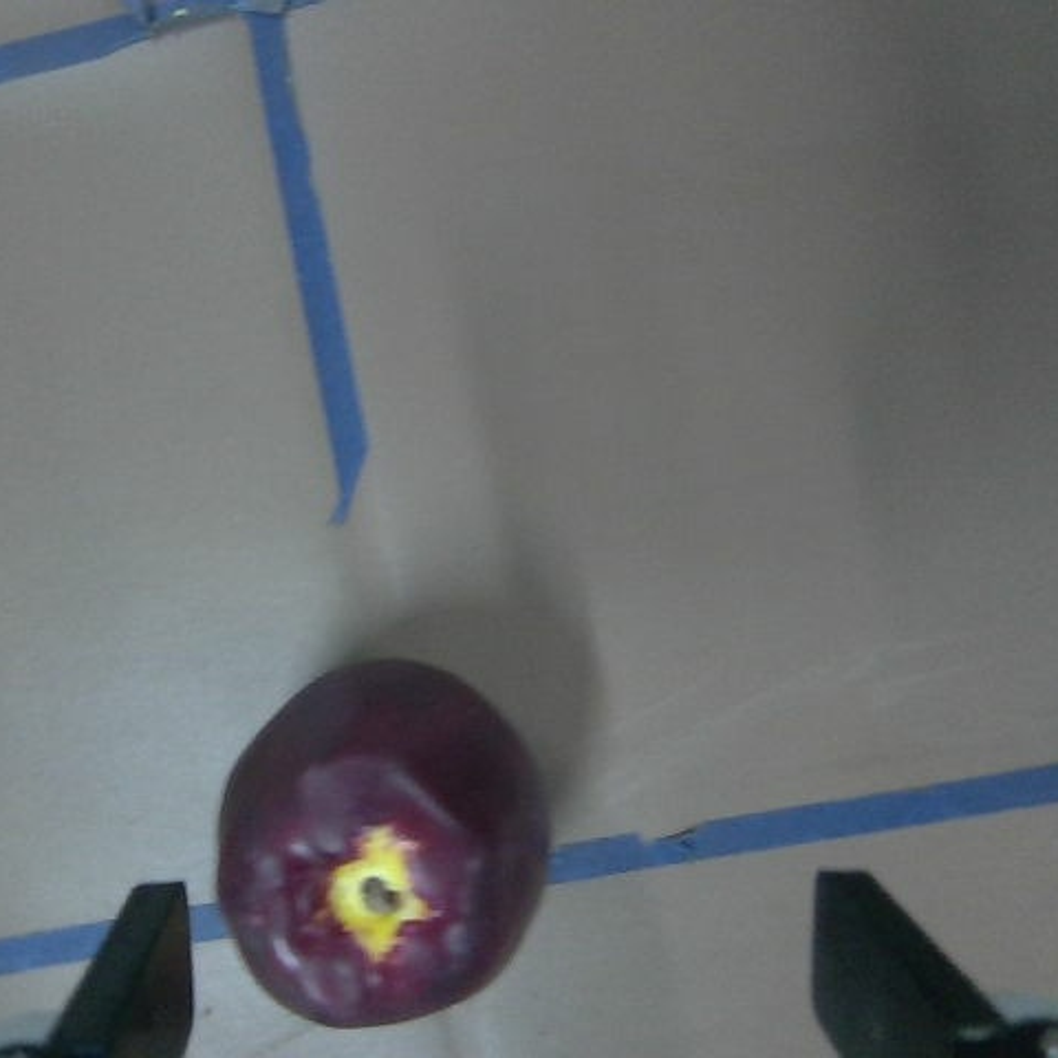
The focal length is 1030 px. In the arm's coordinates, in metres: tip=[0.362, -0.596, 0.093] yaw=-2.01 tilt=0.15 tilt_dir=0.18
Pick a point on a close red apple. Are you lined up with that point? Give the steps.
Close red apple: at (382, 821)
Spot straight below the gripper: (499, 817)
Offset right in the picture: about -0.022 m
Offset up in the picture: about 0.001 m
Picture right, in the arm's axes = (cos(yaw), sin(yaw)) = (cos(-2.01), sin(-2.01)) = (-0.425, -0.905)
Picture up, in the arm's axes = (-sin(yaw), cos(yaw)) = (0.905, -0.425)
Move = offset right * picture right + offset up * picture up = -0.022 * (-0.425, -0.905) + 0.001 * (0.905, -0.425) = (0.010, 0.019) m
New position = tip + move = (0.362, -0.596) + (0.010, 0.019) = (0.372, -0.577) m
Length of the move = sqrt(0.010^2 + 0.019^2) = 0.021 m
Lined up (within 0.02 m)? 0.021 >= 0.02, so no
